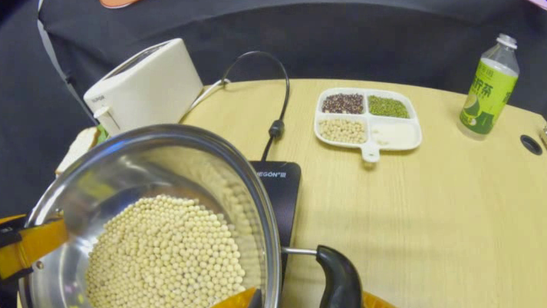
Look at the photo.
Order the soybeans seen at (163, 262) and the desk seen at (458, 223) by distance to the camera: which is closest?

the soybeans

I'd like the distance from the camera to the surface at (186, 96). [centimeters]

47.0cm

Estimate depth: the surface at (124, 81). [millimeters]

310mm

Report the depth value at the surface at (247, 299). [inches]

4.4in

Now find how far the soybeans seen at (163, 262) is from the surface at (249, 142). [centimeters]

23.6cm

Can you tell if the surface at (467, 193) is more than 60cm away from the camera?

no

